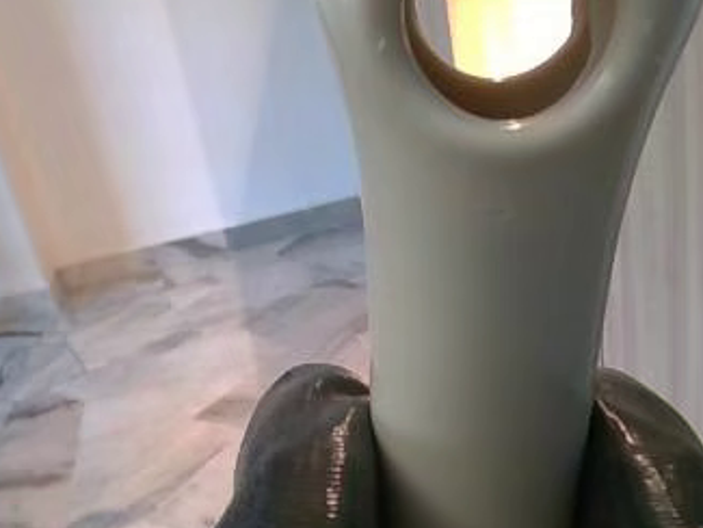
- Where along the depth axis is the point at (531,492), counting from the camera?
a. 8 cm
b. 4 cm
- a.
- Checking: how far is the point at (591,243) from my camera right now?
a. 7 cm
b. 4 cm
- a.
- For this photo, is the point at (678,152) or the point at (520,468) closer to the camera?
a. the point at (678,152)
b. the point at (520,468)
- b.
